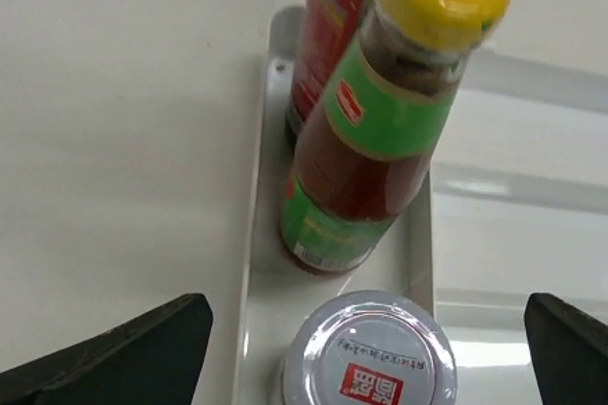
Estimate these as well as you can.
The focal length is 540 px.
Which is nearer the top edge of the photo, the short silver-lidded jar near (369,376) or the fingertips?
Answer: the fingertips
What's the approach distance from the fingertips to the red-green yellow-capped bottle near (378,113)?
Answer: around 5.2 cm
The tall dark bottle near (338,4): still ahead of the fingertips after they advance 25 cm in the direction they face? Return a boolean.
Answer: false
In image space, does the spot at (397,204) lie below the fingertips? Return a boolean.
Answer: false
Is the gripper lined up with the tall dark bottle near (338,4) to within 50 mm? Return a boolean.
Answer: true
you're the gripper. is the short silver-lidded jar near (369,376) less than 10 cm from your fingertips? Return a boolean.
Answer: true
